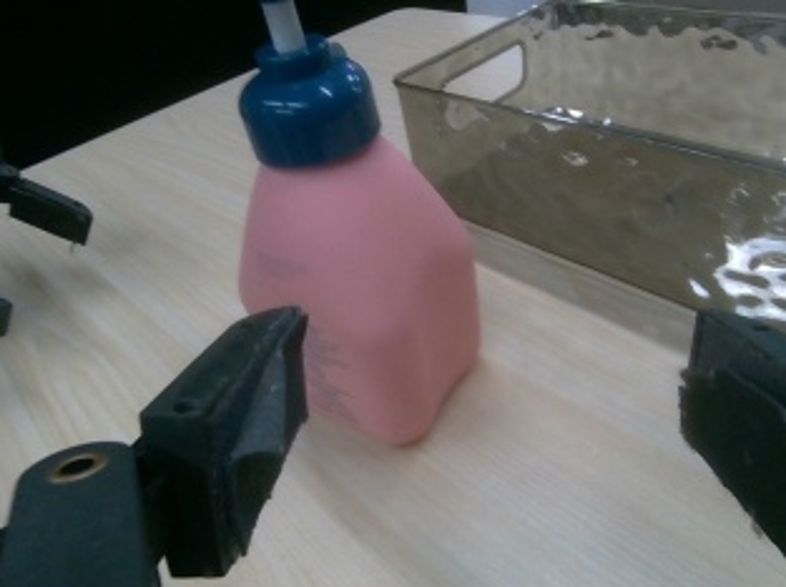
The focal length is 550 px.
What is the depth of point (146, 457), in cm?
6.6
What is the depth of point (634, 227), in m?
0.235
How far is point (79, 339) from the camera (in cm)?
28.7
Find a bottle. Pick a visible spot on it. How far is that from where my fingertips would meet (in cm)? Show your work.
Where the fingertips would meet: pixel (486, 332), depth ≈ 11.2 cm
Bottle: pixel (357, 252), depth ≈ 16.1 cm
Forward = object depth - fingertip depth = 16.1 - 11.2 = 4.9 cm
Right of the fingertips ≈ -3.4 cm
Down from the fingertips ≈ -2.1 cm
Total distance = √(forward² + right² + down²) = √(4.9² + (-3.4)² + (-2.1)²) = 6.3 cm
